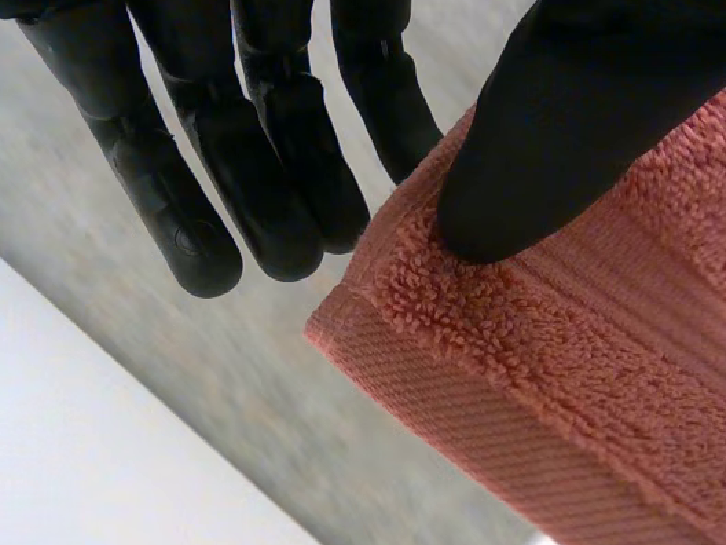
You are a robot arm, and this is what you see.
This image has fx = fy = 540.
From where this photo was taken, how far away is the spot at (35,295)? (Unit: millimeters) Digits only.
701
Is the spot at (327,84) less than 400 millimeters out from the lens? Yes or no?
no
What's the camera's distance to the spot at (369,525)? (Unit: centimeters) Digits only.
70.5
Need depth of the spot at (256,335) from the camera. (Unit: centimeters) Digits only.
70.9
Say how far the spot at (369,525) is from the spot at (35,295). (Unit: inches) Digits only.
21.2
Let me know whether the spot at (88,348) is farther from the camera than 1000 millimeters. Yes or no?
no
